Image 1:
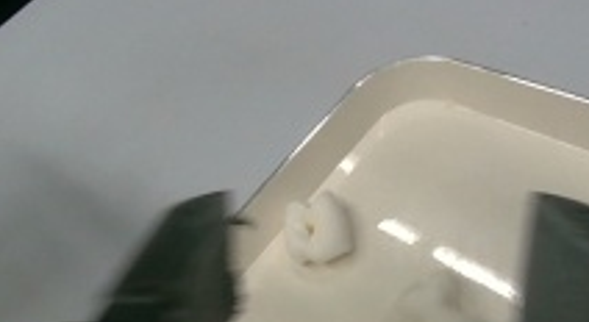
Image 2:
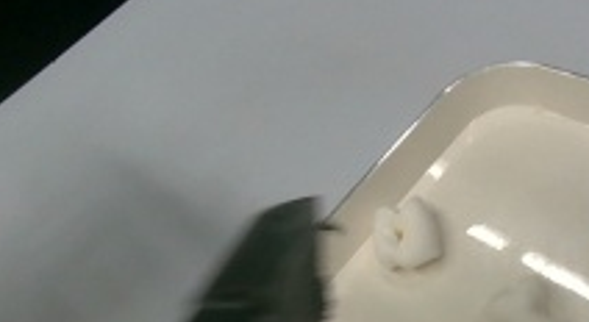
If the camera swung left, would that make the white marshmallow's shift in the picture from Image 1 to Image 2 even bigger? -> Yes
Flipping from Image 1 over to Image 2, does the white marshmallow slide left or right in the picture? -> Right
